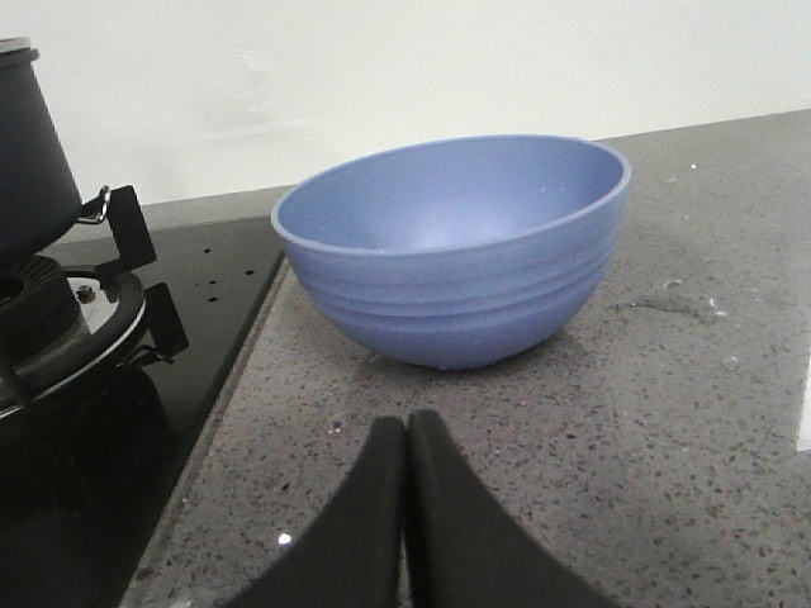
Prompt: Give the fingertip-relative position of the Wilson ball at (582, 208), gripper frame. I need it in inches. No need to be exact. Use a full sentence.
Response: I can't see the Wilson ball here.

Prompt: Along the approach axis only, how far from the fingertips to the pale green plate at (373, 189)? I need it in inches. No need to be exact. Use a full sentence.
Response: I don't see a pale green plate.

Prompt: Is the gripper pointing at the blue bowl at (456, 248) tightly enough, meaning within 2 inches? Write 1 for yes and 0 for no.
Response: 1

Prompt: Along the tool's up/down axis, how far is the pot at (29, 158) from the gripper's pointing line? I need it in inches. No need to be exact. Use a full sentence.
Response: In the wrist camera image, the vertical offset of the pot at (29, 158) from the gripper's pointing line is 1 inch up.

